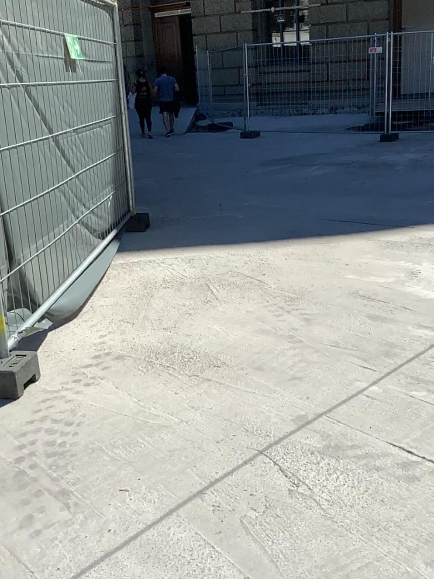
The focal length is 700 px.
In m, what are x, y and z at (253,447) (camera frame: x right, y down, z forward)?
(0.14, 0.61, 2.67)

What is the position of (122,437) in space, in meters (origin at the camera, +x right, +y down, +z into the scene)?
(-0.38, 0.59, 2.79)

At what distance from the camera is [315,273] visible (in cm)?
486

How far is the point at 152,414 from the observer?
9.73ft

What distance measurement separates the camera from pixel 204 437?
2.76 m

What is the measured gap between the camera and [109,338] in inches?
150

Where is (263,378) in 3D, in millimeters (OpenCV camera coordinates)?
(220, 419, 3273)

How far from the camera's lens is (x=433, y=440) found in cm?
264

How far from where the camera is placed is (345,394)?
307cm

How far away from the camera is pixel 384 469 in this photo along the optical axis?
2466 mm

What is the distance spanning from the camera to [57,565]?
6.87 feet

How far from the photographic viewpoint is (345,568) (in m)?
2.00

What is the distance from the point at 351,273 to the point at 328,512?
278 cm
